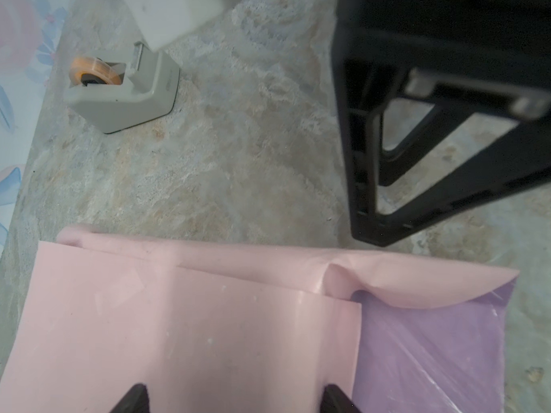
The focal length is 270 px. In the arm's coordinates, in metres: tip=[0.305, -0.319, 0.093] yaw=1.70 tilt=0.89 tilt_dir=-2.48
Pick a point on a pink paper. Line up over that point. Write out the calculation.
Pink paper: pixel (234, 348)
Where the gripper would land: (235, 399)
Offset right in the picture ≈ 0.002 m
Offset up in the picture ≈ 0.016 m
Picture right, in the arm's axes = (cos(yaw), sin(yaw)) = (cos(1.70), sin(1.70)) = (-0.129, 0.992)
Picture up, in the arm's axes = (-sin(yaw), cos(yaw)) = (-0.992, -0.129)
Move = offset right × picture right + offset up × picture up = 0.002 × (-0.129, 0.992) + 0.016 × (-0.992, -0.129) = (-0.016, 0.000) m
Target = tip + move = (0.305, -0.319) + (-0.016, 0.000) = (0.289, -0.319) m
Distance to move = √((-0.016)² + 0.000²) = 0.016 m
Already lined up (within 0.02 m)? 0.016 < 0.02, so yes
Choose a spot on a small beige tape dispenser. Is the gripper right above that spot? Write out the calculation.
Small beige tape dispenser: pixel (121, 91)
Where the gripper would land: (235, 399)
Offset right in the picture ≈ -0.152 m
Offset up in the picture ≈ 0.225 m
Picture right, in the arm's axes = (cos(yaw), sin(yaw)) = (cos(1.70), sin(1.70)) = (-0.129, 0.992)
Picture up, in the arm's axes = (-sin(yaw), cos(yaw)) = (-0.992, -0.129)
Move = offset right × picture right + offset up × picture up = -0.152 × (-0.129, 0.992) + 0.225 × (-0.992, -0.129) = (-0.204, -0.180) m
Target = tip + move = (0.305, -0.319) + (-0.204, -0.180) = (0.101, -0.499) m
Distance to move = √((-0.204)² + (-0.180)²) = 0.272 m
Lined up (within 0.02 m)? 0.272 ≥ 0.02, so no
